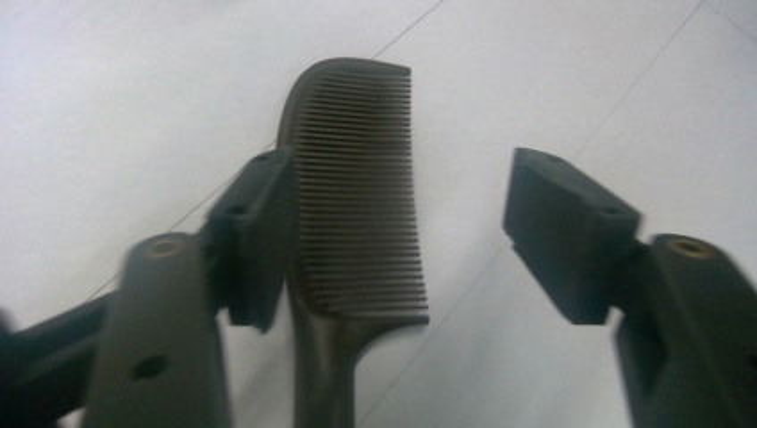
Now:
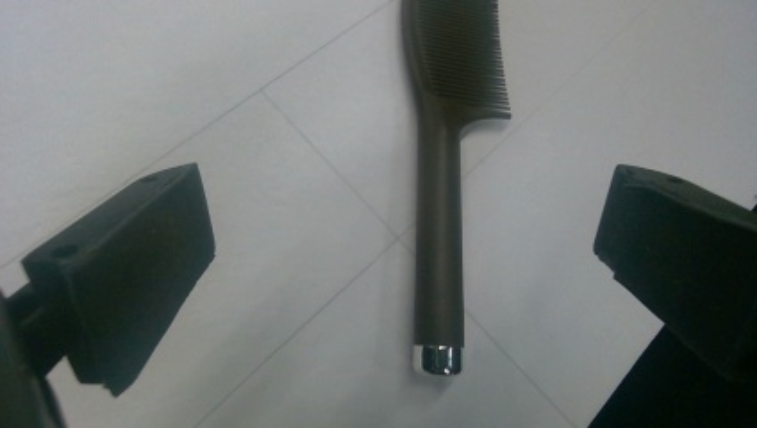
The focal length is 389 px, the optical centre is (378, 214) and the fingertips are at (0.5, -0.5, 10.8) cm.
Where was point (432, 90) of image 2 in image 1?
[319, 308]
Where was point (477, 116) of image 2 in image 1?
[380, 331]
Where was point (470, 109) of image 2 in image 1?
[370, 324]
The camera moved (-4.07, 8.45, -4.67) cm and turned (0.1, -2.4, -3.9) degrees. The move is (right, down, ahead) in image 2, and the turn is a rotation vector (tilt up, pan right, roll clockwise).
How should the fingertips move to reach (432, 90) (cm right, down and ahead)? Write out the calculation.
In image 1: (319, 308)
Lens distortion: small
With the camera's turn undone = (319, 308) rotated by (-0.1, 2.4, 3.9) degrees = (329, 305)
Parallax in y = 305 - 90 = 215 px
Pixels from centre = 305 - 214 = 91 px
Depth = (focal length * move down - pixels from centre * move ahead) / parallax = (389 * 8.45 - 91 * (-4.67)) / 215 = (3287.05 - (-424.97)) / 215 = 3712.02 / 215 = 17.3 cm
Right of the camera = (x - centre x) * depth / focal length = (432 - 378) * 17.3 / 389 = 2.4 cm
Down from the camera = (y - centre y) * depth / focal length = (90 - 214) * 17.3 / 389 = -5.5 cm
Offset = (right, down, depth) - fingertips = (2.4, -5.5, 17.3) - (0.5, -0.5, 10.8) = (1.9, -5.0, 6.5) cm
Between the fingers? no
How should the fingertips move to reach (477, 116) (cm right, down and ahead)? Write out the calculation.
In image 1: (380, 331)
Lens distortion: small
With the camera's turn undone = (380, 331) rotated by (-0.1, 2.4, 3.9) degrees = (388, 332)
Parallax in y = 332 - 116 = 216 px
Pixels from centre = 332 - 214 = 118 px
Depth = (focal length * move down - pixels from centre * move ahead) / parallax = (389 * 8.45 - 118 * (-4.67)) / 216 = (3287.05 - (-551.06)) / 216 = 3838.11 / 216 = 17.8 cm
Right of the camera = (x - centre x) * depth / focal length = (477 - 378) * 17.8 / 389 = 4.5 cm
Down from the camera = (y - centre y) * depth / focal length = (116 - 214) * 17.8 / 389 = -4.5 cm
Offset = (right, down, depth) - fingertips = (4.5, -4.5, 17.8) - (0.5, -0.5, 10.8) = (4.0, -4.0, 7.0) cm
Between the fingers? no
